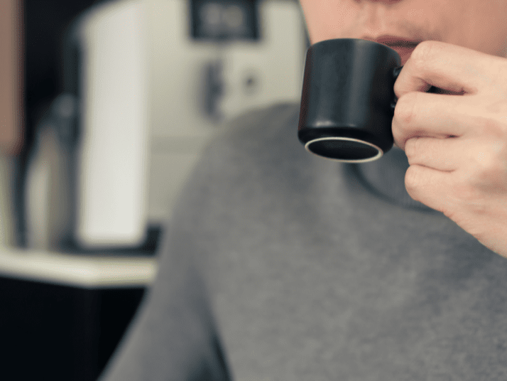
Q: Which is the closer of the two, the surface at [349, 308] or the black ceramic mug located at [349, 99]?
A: black ceramic mug located at [349, 99]
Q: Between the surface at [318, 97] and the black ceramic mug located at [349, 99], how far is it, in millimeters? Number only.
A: 18
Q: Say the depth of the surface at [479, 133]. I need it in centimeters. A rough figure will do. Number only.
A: 34
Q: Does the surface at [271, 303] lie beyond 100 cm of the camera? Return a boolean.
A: False
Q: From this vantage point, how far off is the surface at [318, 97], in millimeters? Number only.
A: 382
